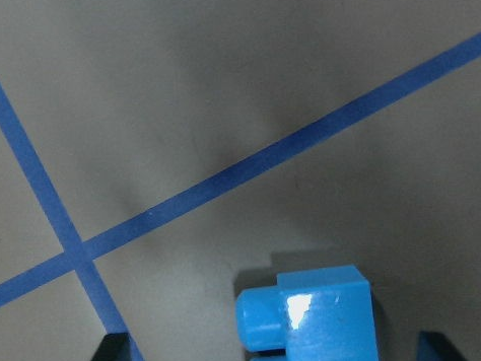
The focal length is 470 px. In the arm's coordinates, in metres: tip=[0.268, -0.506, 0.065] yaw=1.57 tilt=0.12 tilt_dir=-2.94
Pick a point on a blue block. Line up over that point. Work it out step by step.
Blue block: at (315, 315)
Where the gripper would land: (273, 312)
Gap right in the image ≈ 0.016 m
Gap up in the image ≈ 0.001 m
Image right, in the arm's axes = (cos(yaw), sin(yaw)) = (cos(1.57), sin(1.57)) = (0.001, 1.000)
Image up, in the arm's axes = (-sin(yaw), cos(yaw)) = (-1.000, 0.001)
Move = gap right * image right + gap up * image up = 0.016 * (0.001, 1.000) + 0.001 * (-1.000, 0.001) = (-0.001, 0.016) m
Target = tip + move = (0.268, -0.506) + (-0.001, 0.016) = (0.267, -0.490) m
Distance to move = sqrt((-0.001)^2 + 0.016^2) = 0.016 m
Lined up already (within 0.02 m)? 0.016 < 0.02, so yes
